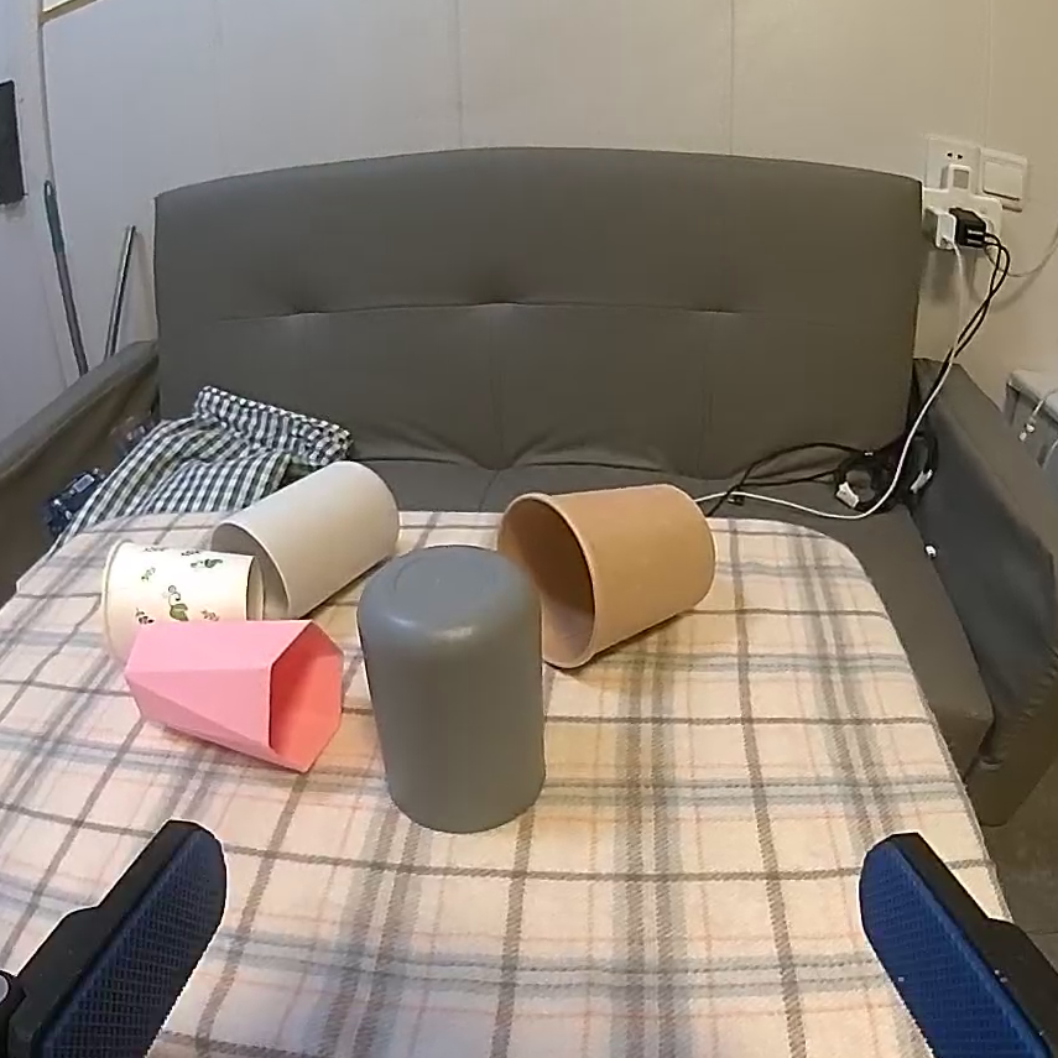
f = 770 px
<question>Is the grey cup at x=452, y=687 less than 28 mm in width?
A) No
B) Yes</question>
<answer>A)</answer>
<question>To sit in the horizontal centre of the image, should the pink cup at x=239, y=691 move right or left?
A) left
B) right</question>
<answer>B)</answer>
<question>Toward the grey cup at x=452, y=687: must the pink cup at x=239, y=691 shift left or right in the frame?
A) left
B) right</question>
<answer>B)</answer>
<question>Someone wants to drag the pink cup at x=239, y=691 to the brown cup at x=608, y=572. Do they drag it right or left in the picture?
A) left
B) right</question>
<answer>B)</answer>
